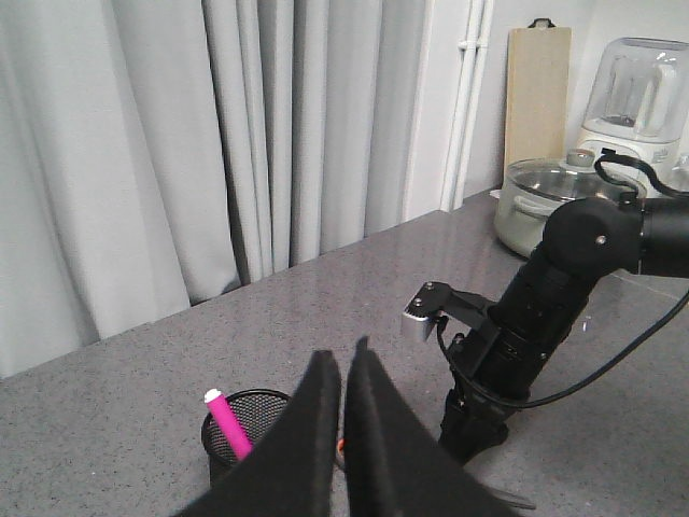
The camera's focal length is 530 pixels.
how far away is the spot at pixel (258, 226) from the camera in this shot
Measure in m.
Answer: Approximately 0.827 m.
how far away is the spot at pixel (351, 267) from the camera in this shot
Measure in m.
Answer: Approximately 0.898 m.
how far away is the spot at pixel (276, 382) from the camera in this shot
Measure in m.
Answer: Approximately 0.634 m.
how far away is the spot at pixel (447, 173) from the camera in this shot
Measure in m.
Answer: Approximately 1.114 m.
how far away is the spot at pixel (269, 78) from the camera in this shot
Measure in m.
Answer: Approximately 0.754 m.
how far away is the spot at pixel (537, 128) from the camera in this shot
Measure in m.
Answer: Approximately 1.239 m.
